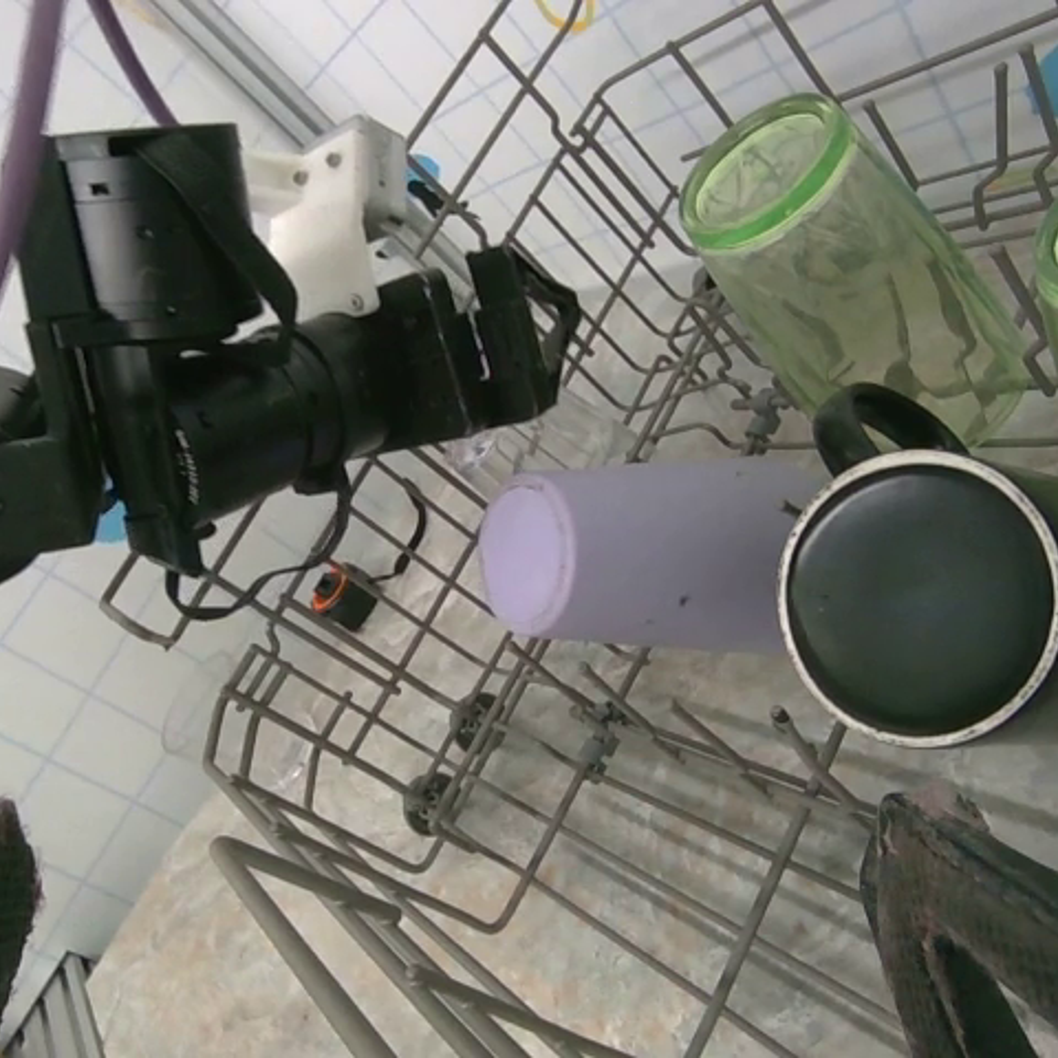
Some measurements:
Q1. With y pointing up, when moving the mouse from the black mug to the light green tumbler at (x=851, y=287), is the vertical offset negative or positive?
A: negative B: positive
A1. B

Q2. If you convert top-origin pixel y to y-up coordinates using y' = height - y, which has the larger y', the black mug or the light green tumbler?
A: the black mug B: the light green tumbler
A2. B

